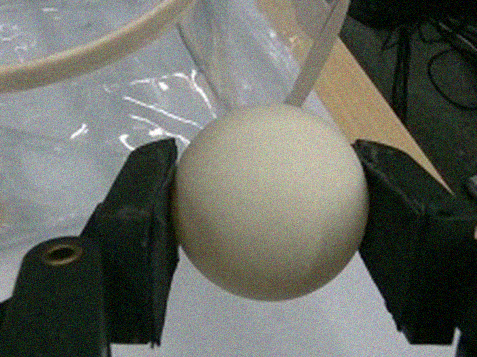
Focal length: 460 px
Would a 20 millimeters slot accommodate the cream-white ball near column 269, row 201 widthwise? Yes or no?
No
